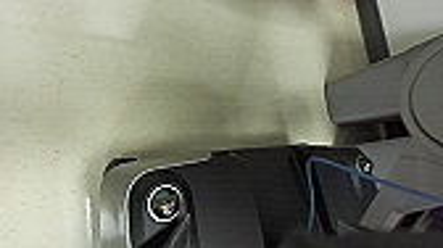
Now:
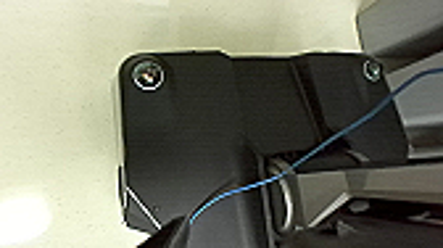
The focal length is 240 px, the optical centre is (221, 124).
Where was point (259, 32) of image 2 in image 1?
[245, 102]
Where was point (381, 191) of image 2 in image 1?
out of view
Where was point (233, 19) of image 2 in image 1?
[220, 88]
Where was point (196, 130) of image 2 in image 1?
out of view
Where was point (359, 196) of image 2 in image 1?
out of view
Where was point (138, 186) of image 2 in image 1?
out of view
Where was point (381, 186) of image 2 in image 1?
out of view
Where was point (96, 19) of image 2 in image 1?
[70, 87]
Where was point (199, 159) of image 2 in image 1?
out of view
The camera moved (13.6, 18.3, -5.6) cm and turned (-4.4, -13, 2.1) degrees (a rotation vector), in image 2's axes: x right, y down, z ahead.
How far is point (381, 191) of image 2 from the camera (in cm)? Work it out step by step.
Match in image 1: out of view, so can't triangulate
Depth by eye ≈ 26.8 cm
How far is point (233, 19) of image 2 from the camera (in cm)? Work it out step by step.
Match in image 1: (220, 88)
Lens distortion: small
With the camera's turn undone = (220, 88) rotated by (4.4, 13, -2.1) degrees = (274, 67)
Parallax in y = 67 − 19 = 48 px
Pixels from centre = 67 − 124 = -57 px
Depth = (focal length × move down − pixels from centre × move ahead) ÷ parallax = (240 × 18.3 − (-57) × (-5.6)) ÷ 48 = (4392 − 319.2) ÷ 48 = 4072.8 ÷ 48 = 84.9 cm
